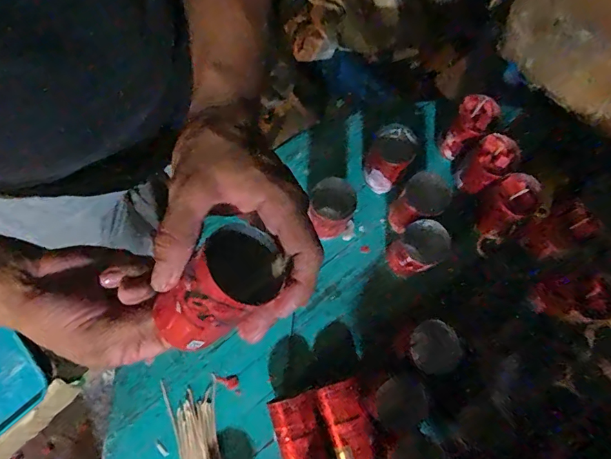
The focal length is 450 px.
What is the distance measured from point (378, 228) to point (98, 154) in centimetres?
34.3

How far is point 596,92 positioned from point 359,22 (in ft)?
2.270

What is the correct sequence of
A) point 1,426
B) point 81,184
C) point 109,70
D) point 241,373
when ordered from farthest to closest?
point 1,426, point 241,373, point 81,184, point 109,70

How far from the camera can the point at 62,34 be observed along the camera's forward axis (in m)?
0.389

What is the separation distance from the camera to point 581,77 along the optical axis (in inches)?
21.45

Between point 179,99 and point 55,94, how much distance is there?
0.359 feet

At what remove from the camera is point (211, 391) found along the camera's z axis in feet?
1.759

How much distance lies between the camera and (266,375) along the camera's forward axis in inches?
21.48

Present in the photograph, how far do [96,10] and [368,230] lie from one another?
0.387m

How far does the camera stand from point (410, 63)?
3.696ft

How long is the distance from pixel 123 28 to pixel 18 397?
3.024ft

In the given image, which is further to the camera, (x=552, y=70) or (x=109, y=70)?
(x=552, y=70)

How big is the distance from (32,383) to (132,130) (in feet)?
2.654

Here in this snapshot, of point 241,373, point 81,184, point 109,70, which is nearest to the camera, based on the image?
point 109,70

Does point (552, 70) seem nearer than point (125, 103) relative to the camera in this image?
No

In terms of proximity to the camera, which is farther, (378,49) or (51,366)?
(378,49)

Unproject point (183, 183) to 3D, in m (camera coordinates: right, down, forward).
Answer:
(-0.076, -0.029, 0.278)

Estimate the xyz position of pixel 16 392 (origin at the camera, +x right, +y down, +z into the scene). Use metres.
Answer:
(-0.627, 0.353, 0.979)

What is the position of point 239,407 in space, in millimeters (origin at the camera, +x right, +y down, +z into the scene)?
(-78, 212, 536)

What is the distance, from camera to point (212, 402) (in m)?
0.533

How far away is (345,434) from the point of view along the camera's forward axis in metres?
0.491

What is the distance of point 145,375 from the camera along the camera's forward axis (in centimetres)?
53.0

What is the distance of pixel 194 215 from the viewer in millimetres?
274
